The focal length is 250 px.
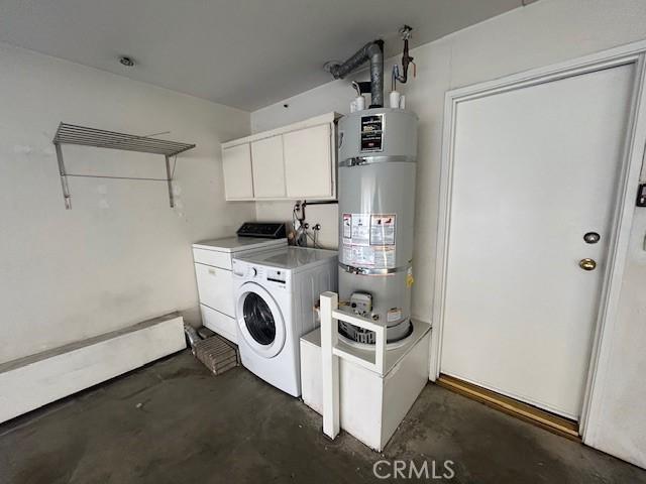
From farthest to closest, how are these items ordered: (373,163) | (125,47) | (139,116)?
(139,116) → (125,47) → (373,163)

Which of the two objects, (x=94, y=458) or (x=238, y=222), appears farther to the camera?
(x=238, y=222)

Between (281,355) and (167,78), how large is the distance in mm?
2387

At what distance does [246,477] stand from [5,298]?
1.93 m

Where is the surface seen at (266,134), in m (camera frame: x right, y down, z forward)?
(-0.49, -0.95, 2.22)

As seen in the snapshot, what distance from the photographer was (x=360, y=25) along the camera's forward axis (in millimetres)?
1486

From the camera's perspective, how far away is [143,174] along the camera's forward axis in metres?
2.21

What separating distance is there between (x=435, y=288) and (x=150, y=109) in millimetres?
2787

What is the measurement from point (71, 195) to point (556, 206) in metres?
3.23

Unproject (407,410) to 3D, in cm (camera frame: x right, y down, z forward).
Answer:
(55, 110, 164)

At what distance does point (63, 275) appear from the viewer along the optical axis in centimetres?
186

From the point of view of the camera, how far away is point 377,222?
1.41m

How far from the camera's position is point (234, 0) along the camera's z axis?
1.27 meters

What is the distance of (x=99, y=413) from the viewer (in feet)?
5.57

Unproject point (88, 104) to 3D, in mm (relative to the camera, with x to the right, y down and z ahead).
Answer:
(-1761, -1034, 1890)

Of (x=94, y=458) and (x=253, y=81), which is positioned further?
(x=253, y=81)

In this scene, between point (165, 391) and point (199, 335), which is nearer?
point (165, 391)

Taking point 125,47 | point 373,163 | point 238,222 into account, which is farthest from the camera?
point 238,222

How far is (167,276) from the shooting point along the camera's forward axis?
7.86 feet

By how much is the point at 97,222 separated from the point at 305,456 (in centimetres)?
223

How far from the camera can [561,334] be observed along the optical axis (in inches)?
58.9

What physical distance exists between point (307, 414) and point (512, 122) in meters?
2.23

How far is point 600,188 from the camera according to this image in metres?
1.32
